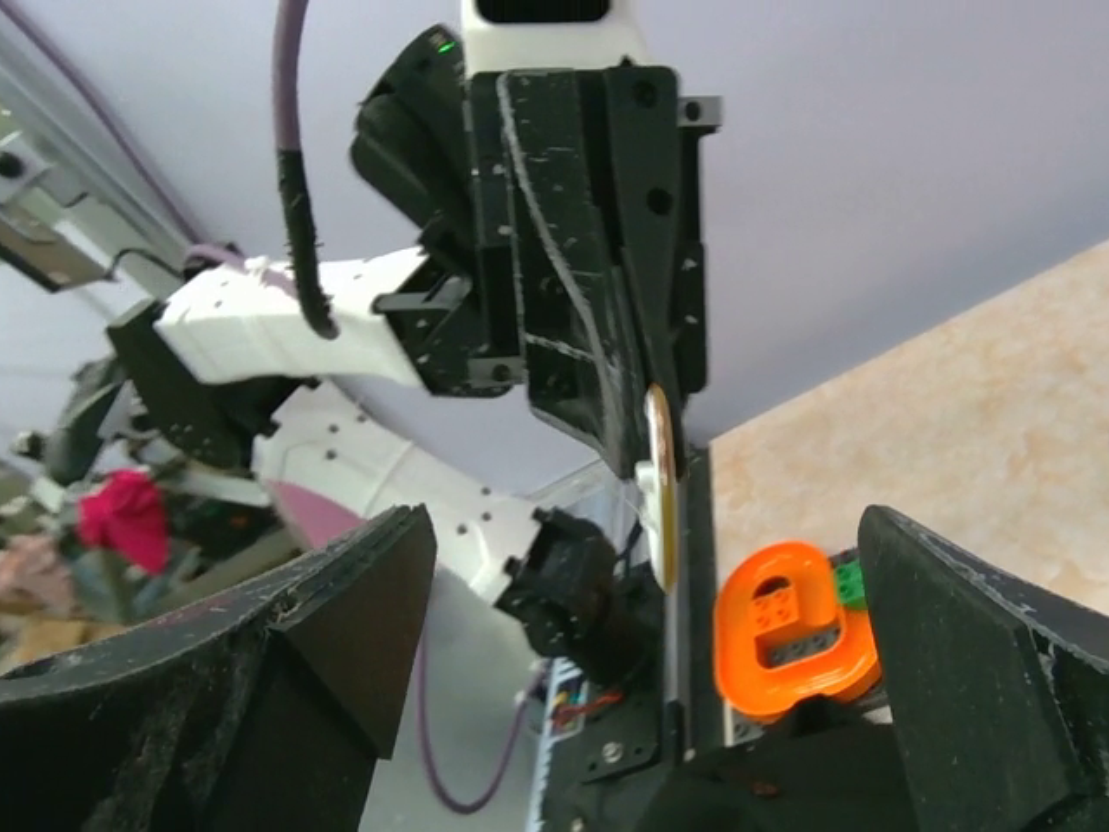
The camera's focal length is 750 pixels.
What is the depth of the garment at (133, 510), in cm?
247.5
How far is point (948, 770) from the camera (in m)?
0.103
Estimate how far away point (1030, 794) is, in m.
0.081
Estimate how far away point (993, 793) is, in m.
0.090
